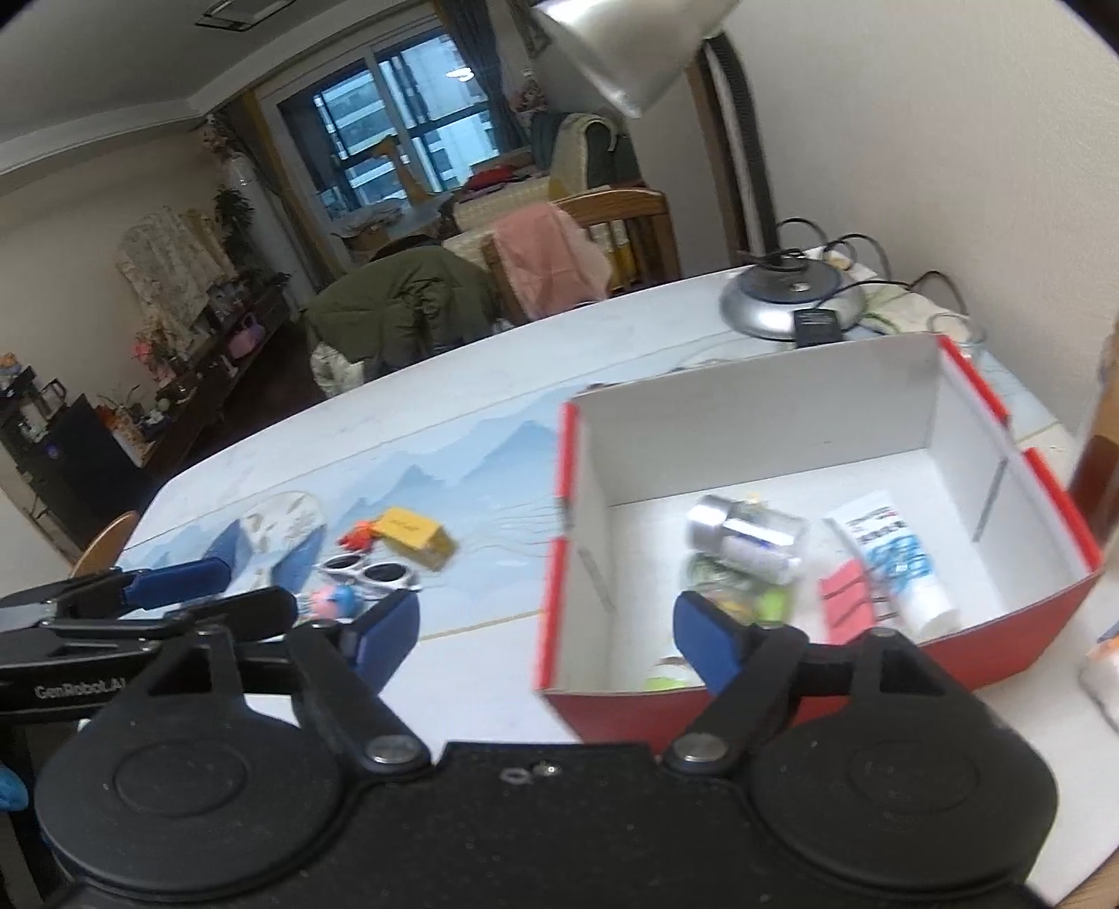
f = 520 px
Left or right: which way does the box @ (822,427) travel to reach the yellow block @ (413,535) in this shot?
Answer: left
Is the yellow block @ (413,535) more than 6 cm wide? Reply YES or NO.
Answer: NO
